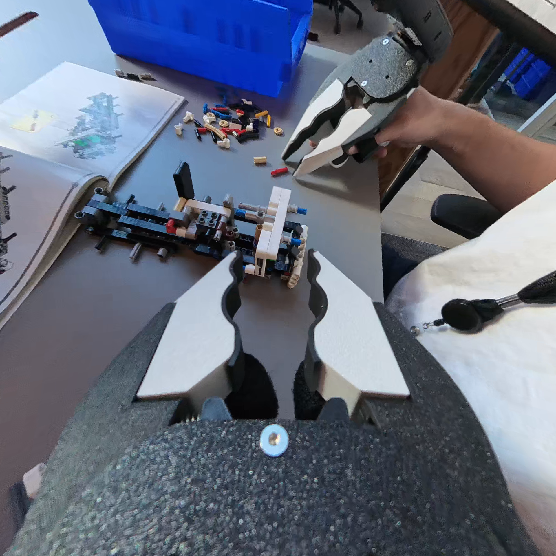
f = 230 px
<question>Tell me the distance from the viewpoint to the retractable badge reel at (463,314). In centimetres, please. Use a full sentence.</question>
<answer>The retractable badge reel at (463,314) has a depth from the camera of 21.2 cm.</answer>
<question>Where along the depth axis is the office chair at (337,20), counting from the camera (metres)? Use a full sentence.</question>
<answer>In this image, the depth of the office chair at (337,20) is roughly 2.372 m.</answer>
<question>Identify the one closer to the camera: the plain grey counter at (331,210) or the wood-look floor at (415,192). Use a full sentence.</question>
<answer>Of the plain grey counter at (331,210) and the wood-look floor at (415,192), nearest the camera position is the plain grey counter.</answer>
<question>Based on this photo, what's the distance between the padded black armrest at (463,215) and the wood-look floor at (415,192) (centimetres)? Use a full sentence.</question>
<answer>distance from the padded black armrest at (463,215) to the wood-look floor at (415,192) is roughly 127.8 cm</answer>
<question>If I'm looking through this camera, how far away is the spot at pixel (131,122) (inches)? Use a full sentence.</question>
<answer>In this image, the depth of the spot at pixel (131,122) is roughly 11.8 in.</answer>
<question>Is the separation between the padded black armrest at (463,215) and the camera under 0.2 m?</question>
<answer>no</answer>
